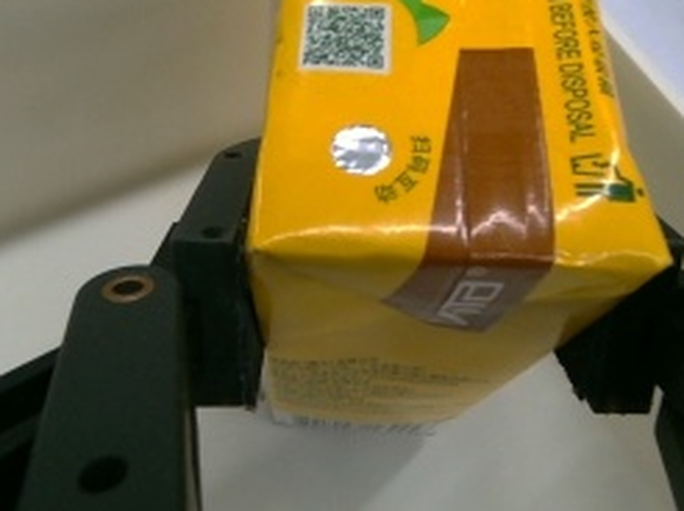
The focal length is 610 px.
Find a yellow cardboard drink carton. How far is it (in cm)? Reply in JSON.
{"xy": [457, 229], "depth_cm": 6.4}
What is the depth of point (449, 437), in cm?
15.5
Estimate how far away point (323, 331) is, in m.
0.080
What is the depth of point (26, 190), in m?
0.150
